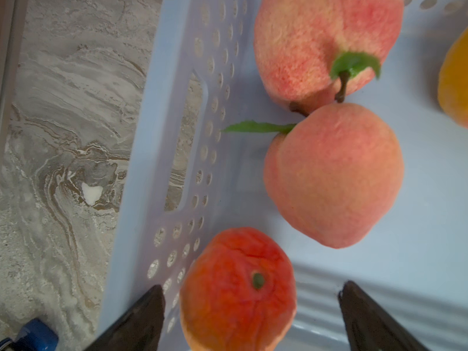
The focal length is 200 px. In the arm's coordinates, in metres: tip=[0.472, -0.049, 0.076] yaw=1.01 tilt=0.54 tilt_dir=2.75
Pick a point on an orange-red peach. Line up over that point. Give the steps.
Orange-red peach: at (239, 289)
Spot straight below the gripper: (253, 290)
Error right in the picture ≈ -0.006 m
Error up in the picture ≈ 0.004 m
Picture right, in the arm's axes = (cos(yaw), sin(yaw)) = (cos(1.01), sin(1.01)) = (0.532, 0.847)
Picture up, in the arm's axes = (-sin(yaw), cos(yaw)) = (-0.847, 0.532)
Move = error right × picture right + error up × picture up = -0.006 × (0.532, 0.847) + 0.004 × (-0.847, 0.532) = (-0.007, -0.003) m
Target = tip + move = (0.472, -0.049) + (-0.007, -0.003) = (0.465, -0.052) m
Distance to move = √((-0.007)² + (-0.003)²) = 0.008 m
Already lined up (within 0.02 m)? 0.008 < 0.02, so yes
